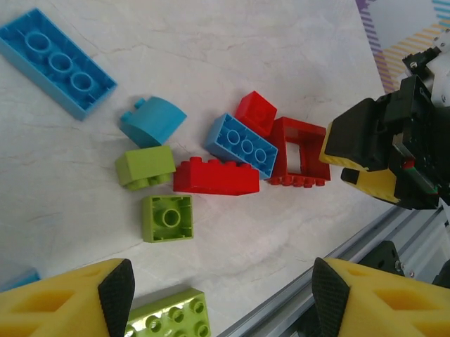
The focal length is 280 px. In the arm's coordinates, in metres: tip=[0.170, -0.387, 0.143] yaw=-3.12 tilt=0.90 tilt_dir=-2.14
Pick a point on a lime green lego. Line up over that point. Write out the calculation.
Lime green lego: pixel (144, 168)
Going straight down, the gripper lands at: (120, 257)
Error right in the image ~ 0.001 m
Error up in the image ~ 0.057 m
Image right, in the arm's axes = (cos(yaw), sin(yaw)) = (cos(-3.12), sin(-3.12)) = (-1.000, -0.022)
Image up, in the arm's axes = (-sin(yaw), cos(yaw)) = (0.022, -1.000)
Move = error right * image right + error up * image up = 0.001 * (-1.000, -0.022) + 0.057 * (0.022, -1.000) = (0.000, -0.057) m
Target = tip + move = (0.170, -0.387) + (0.000, -0.057) = (0.170, -0.444) m
Length of the move = sqrt(0.000**2 + (-0.057)**2) = 0.057 m
Lined up before moving (within 0.02 m)? 0.057 >= 0.02, so no
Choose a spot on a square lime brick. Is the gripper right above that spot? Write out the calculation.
Square lime brick: pixel (166, 213)
Going straight down, the gripper lands at: (120, 257)
Error right in the image ~ 0.028 m
Error up in the image ~ 0.030 m
Image right, in the arm's axes = (cos(yaw), sin(yaw)) = (cos(-3.12), sin(-3.12)) = (-1.000, -0.022)
Image up, in the arm's axes = (-sin(yaw), cos(yaw)) = (0.022, -1.000)
Move = error right * image right + error up * image up = 0.028 * (-1.000, -0.022) + 0.030 * (0.022, -1.000) = (-0.027, -0.031) m
Target = tip + move = (0.170, -0.387) + (-0.027, -0.031) = (0.143, -0.418) m
Length of the move = sqrt((-0.027)**2 + (-0.031)**2) = 0.041 m
Lined up (within 0.02 m)? 0.041 >= 0.02, so no
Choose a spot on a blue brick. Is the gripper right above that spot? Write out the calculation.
Blue brick: pixel (33, 45)
Going straight down, the gripper lands at: (120, 257)
Error right in the image ~ -0.069 m
Error up in the image ~ 0.129 m
Image right, in the arm's axes = (cos(yaw), sin(yaw)) = (cos(-3.12), sin(-3.12)) = (-1.000, -0.022)
Image up, in the arm's axes = (-sin(yaw), cos(yaw)) = (0.022, -1.000)
Move = error right * image right + error up * image up = -0.069 * (-1.000, -0.022) + 0.129 * (0.022, -1.000) = (0.072, -0.127) m
Target = tip + move = (0.170, -0.387) + (0.072, -0.127) = (0.242, -0.514) m
Length of the move = sqrt(0.072**2 + (-0.127)**2) = 0.146 m
Lined up (within 0.02 m)? 0.146 >= 0.02, so no
